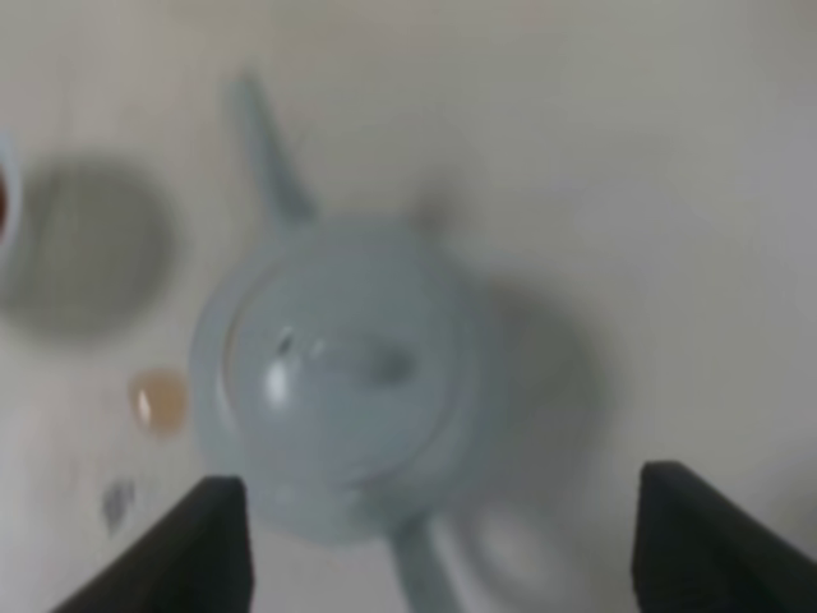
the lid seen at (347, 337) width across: 7.5 cm
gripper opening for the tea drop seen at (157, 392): 1.6 cm
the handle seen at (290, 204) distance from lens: 23.3 cm
